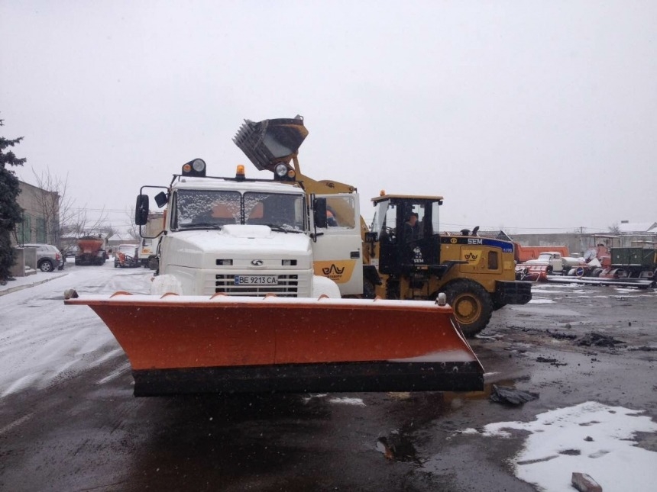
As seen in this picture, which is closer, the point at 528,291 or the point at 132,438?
the point at 132,438

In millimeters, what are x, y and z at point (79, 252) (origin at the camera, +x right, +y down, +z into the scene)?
(-17560, 430, 38531)

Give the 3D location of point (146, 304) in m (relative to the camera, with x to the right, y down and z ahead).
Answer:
(-1.33, 0.43, 3.98)

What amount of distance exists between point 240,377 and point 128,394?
231 cm

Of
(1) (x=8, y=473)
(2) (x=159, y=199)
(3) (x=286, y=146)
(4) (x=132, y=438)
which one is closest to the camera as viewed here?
(1) (x=8, y=473)

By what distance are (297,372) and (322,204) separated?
2928mm

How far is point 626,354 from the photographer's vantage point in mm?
8586

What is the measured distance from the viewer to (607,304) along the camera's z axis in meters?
16.9

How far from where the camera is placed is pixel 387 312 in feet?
14.0

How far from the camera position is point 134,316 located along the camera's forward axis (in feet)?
13.5

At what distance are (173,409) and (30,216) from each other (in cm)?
3877

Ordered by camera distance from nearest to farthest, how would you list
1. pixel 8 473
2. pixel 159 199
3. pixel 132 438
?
pixel 8 473 < pixel 132 438 < pixel 159 199

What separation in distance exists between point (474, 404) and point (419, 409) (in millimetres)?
632

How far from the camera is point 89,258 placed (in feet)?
127

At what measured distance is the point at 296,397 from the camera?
5.77m

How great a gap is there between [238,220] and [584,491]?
14.4 ft

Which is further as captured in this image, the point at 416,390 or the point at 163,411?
the point at 163,411

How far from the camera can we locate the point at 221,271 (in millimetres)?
5082

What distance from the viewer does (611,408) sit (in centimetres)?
551

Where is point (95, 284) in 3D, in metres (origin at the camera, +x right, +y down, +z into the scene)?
(-8.35, 1.40, 19.64)

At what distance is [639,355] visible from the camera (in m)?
8.45

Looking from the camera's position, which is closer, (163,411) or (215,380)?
(215,380)

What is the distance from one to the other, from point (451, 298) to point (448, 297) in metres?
0.04
